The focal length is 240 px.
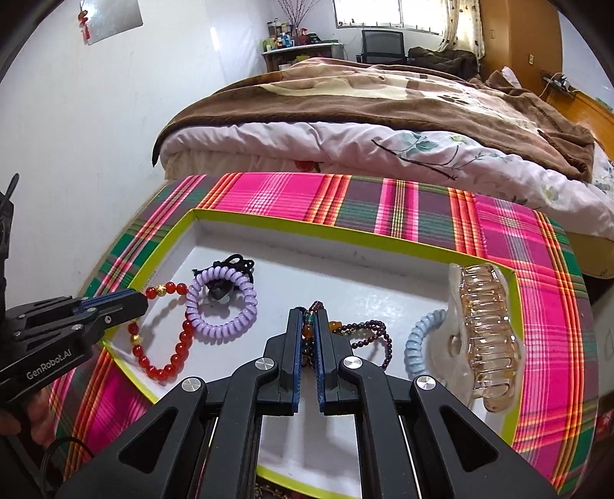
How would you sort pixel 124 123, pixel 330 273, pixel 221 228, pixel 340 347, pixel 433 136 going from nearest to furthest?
pixel 340 347 → pixel 330 273 → pixel 221 228 → pixel 433 136 → pixel 124 123

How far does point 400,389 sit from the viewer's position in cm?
6.7

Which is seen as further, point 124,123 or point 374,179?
point 124,123

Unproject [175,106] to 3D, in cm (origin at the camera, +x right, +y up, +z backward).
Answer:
(-85.6, 99.7, -115.0)

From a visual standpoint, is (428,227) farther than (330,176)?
No

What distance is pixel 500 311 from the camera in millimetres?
85

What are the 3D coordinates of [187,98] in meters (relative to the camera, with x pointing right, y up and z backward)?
(-0.816, 1.101, -1.205)

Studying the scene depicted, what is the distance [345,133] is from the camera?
0.46 m

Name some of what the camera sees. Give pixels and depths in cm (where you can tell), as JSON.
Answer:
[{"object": "dark bead bracelet", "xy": [368, 330]}, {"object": "blue coil tie", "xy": [418, 346]}, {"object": "bed", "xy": [384, 115], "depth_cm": 50.4}, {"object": "red bead bracelet", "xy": [169, 365]}, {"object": "purple coil tie", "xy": [223, 307]}]

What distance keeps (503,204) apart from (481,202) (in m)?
0.04

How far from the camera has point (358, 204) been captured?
22.5cm

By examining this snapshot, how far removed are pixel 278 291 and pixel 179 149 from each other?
654 mm

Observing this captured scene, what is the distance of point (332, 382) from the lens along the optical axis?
2.84 inches

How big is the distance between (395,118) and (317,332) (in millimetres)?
567

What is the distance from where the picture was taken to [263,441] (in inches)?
4.23

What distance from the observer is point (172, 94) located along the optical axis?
3.557ft

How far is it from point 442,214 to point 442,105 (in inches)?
26.33

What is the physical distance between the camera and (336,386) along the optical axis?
0.07m
